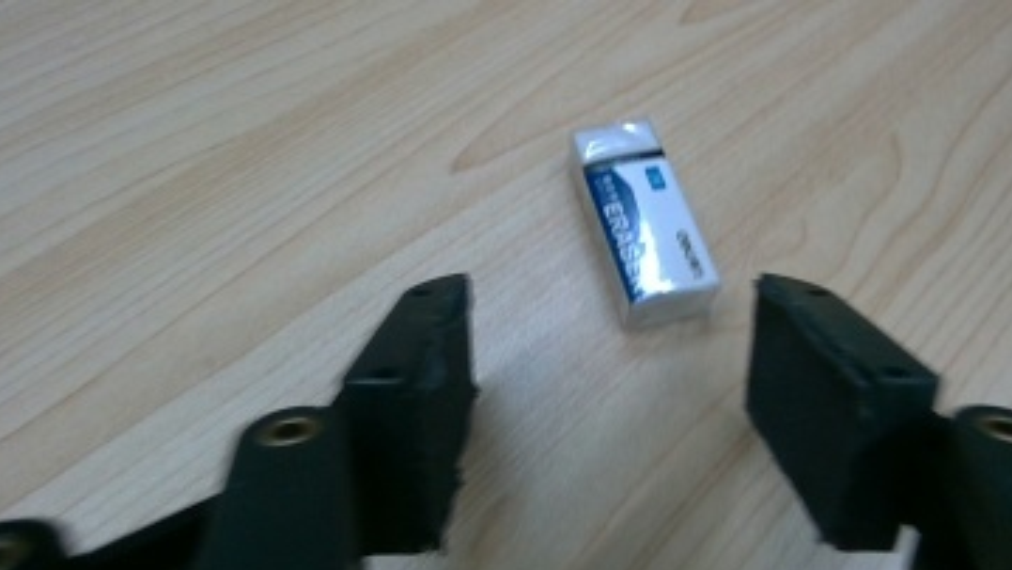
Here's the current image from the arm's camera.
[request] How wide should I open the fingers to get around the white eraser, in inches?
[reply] The breadth of the white eraser is about 0.7 inches.
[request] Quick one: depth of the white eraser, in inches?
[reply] The camera is separated from the white eraser by 4.8 inches.
